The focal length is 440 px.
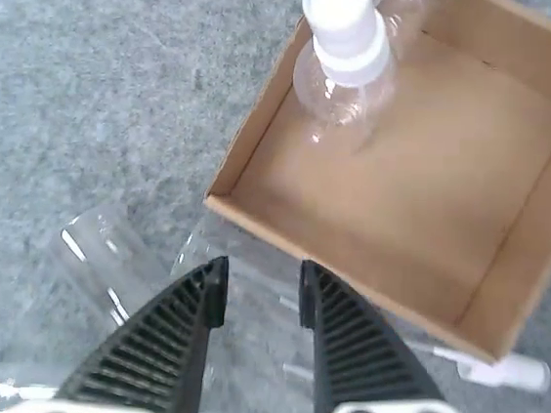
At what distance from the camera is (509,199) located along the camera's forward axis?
0.259 m

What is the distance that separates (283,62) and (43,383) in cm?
23.1

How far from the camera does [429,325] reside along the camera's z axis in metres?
0.200

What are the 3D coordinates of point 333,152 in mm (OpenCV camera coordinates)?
(36, -33, 269)

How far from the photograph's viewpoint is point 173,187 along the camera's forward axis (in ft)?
0.894

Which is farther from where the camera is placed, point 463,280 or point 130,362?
point 463,280

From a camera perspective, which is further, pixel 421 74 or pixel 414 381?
pixel 421 74

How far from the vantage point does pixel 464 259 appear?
0.847 feet

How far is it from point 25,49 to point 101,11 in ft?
0.179

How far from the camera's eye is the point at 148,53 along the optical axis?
0.283 m

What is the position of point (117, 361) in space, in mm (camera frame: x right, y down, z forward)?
(-32, 31, 90)

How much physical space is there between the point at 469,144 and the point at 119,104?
21.7cm

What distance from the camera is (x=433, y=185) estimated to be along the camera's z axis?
10.37 inches

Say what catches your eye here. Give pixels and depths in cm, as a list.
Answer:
- cardboard box (446,162): 26.4 cm

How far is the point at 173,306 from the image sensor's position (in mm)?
111

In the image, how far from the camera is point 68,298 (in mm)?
267

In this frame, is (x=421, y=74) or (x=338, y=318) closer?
(x=338, y=318)

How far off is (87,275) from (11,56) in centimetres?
15.2
